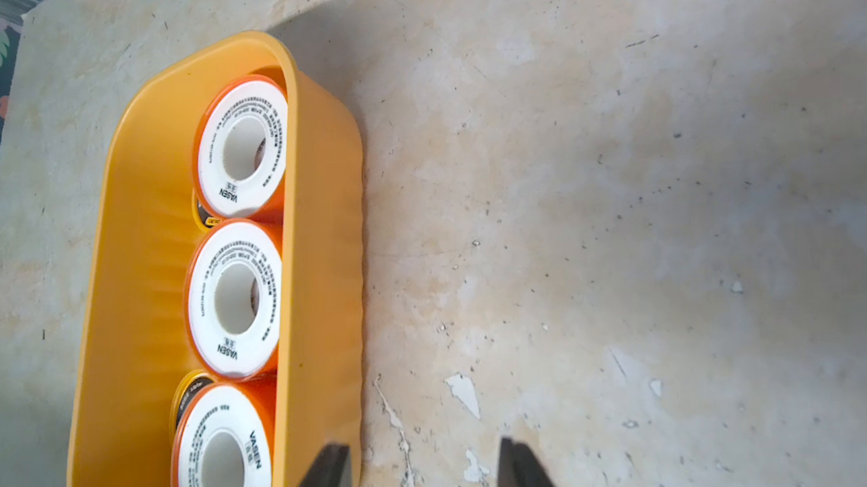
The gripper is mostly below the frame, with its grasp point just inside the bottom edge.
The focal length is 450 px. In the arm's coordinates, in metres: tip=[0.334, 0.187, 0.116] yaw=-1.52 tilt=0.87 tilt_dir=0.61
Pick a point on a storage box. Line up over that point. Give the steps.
Storage box: pixel (134, 273)
Where the gripper would land: (549, 405)
Error right in the image ≈ -0.233 m
Error up in the image ≈ 0.058 m
Image right, in the arm's axes = (cos(yaw), sin(yaw)) = (cos(-1.52), sin(-1.52)) = (0.051, -0.999)
Image up, in the arm's axes = (-sin(yaw), cos(yaw)) = (0.999, 0.051)
Move = error right * image right + error up * image up = -0.233 * (0.051, -0.999) + 0.058 * (0.999, 0.051) = (0.046, 0.236) m
New position = tip + move = (0.334, 0.187) + (0.046, 0.236) = (0.380, 0.423) m
Length of the move = sqrt(0.046^2 + 0.236^2) = 0.240 m
Already lined up (within 0.02 m)? 0.240 >= 0.02, so no
